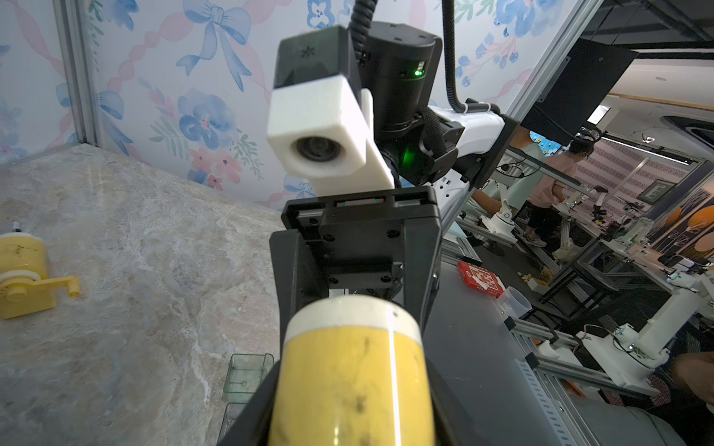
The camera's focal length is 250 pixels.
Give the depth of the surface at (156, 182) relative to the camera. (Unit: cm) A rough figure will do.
62
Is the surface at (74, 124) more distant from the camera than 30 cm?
Yes
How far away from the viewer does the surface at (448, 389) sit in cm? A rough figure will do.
8
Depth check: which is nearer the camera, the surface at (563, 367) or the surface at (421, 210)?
surface at (421, 210)
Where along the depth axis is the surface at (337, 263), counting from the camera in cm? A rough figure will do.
18
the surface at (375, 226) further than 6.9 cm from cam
Yes
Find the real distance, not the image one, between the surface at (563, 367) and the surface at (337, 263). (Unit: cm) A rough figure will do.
82
